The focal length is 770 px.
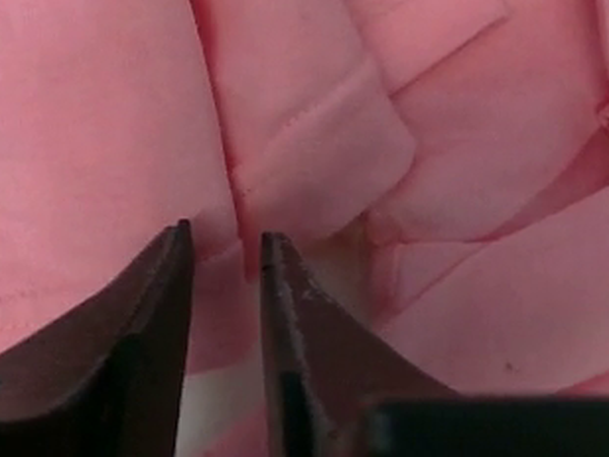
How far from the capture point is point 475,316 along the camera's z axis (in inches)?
6.04

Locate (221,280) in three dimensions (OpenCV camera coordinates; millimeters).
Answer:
(-16, 10, 150)

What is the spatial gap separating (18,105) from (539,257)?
0.344 feet

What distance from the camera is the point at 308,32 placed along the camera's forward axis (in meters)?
0.144

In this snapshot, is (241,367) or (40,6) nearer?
(40,6)

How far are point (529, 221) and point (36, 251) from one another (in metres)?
0.101

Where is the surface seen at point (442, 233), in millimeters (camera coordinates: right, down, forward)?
(28, 1, 161)

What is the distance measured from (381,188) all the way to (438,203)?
0.013 meters

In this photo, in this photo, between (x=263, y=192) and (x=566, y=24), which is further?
(x=566, y=24)

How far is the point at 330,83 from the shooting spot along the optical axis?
0.146 metres

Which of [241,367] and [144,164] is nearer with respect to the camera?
[144,164]

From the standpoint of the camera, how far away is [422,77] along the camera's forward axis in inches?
6.62

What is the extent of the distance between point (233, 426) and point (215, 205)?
0.047m

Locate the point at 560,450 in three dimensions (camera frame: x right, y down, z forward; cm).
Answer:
(1.1, 0.9, 3.5)

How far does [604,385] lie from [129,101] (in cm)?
10.9

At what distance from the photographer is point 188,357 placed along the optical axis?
0.152 meters

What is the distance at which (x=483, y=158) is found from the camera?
166mm

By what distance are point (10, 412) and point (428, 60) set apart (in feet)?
0.409

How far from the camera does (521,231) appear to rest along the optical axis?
155 mm

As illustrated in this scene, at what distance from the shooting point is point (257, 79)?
0.144 metres

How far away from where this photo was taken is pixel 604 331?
5.94 inches
